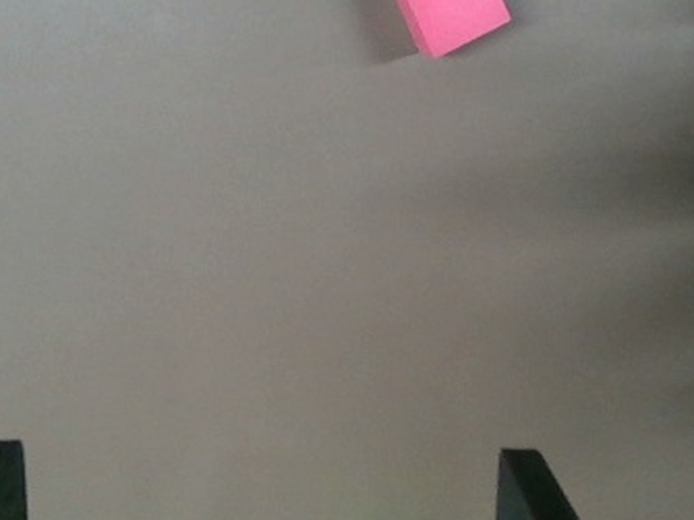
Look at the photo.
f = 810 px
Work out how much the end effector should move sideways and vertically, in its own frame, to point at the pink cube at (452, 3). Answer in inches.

4.1 inches to the right; 6.1 inches up

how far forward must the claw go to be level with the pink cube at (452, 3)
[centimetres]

39.7 centimetres

